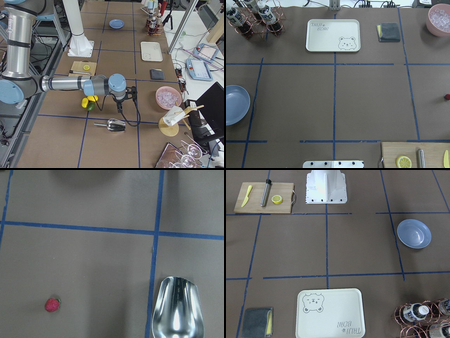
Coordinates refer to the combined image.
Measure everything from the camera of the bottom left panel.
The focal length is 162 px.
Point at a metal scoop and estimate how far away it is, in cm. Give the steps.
Pixel: (179, 307)
Opposite edges: (155, 307), (201, 307)
Size in the image = 201 - 155 = 46 px
Real size ≈ 9.3 cm
Depth = focal length · real size / size in the image = 162 · 9.3 / 46 = 32.8 cm
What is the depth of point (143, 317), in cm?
35.7
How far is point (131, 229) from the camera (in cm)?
37.8
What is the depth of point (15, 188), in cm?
43.4
